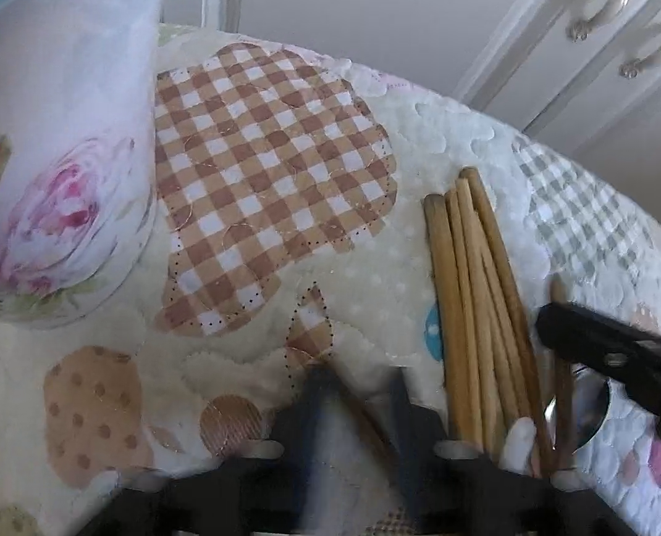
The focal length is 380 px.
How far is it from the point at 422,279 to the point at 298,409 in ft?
0.244

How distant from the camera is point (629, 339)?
101 mm

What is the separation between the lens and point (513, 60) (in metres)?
0.307

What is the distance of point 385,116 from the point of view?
0.570 ft

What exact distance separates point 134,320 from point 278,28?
13.48 inches

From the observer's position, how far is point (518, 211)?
17.4 cm

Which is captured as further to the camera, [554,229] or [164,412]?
[554,229]

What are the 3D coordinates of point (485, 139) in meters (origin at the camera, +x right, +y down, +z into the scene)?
(0.083, -0.071, 0.187)

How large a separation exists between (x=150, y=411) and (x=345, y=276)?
84 millimetres

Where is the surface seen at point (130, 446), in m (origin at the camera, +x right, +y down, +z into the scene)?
(-0.066, 0.057, 0.102)

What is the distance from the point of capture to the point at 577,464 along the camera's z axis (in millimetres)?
133

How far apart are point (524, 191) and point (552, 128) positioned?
0.894 ft

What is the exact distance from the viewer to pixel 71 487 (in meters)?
0.091

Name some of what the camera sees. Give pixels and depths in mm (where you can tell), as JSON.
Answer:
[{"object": "thin stick", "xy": [359, 416], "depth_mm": 123}, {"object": "floral cup", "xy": [13, 157]}, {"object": "quilt", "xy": [249, 317], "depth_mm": 127}]

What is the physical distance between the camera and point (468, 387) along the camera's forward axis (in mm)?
130

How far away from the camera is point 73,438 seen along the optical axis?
98 mm

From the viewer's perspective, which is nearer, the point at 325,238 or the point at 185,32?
the point at 325,238

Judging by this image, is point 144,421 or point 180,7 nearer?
point 144,421
